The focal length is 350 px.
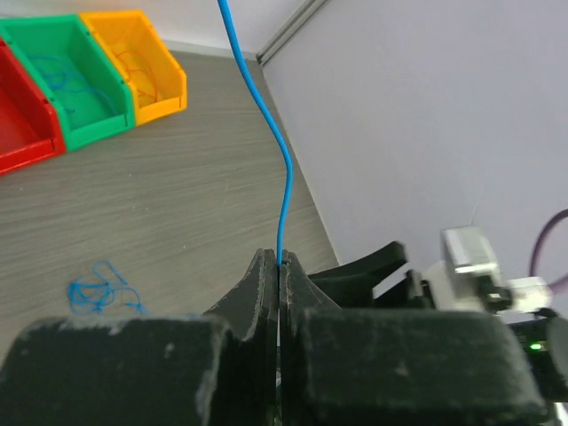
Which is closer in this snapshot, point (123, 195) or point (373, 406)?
point (373, 406)

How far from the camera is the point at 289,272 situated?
11.0 cm

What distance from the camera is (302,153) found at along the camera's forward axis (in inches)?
35.61

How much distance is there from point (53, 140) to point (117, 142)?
0.117m

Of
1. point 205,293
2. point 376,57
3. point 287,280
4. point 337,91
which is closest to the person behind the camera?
point 287,280

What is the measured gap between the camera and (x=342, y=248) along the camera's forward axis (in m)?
0.886

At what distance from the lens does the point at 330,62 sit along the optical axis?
0.817m

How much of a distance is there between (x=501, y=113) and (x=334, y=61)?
0.380 meters

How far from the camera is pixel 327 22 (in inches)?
31.54

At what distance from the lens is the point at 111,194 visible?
561 millimetres

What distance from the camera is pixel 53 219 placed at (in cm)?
49.8

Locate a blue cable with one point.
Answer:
[287, 181]

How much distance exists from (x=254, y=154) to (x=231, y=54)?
27.1 cm

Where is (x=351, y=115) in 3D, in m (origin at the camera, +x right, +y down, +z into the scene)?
(0.153, -0.230, 0.807)

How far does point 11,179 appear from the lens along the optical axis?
18.92 inches

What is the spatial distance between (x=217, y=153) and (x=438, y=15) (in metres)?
0.499

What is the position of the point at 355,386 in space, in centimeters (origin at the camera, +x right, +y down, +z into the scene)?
(0.6, 1.5, 3.0)
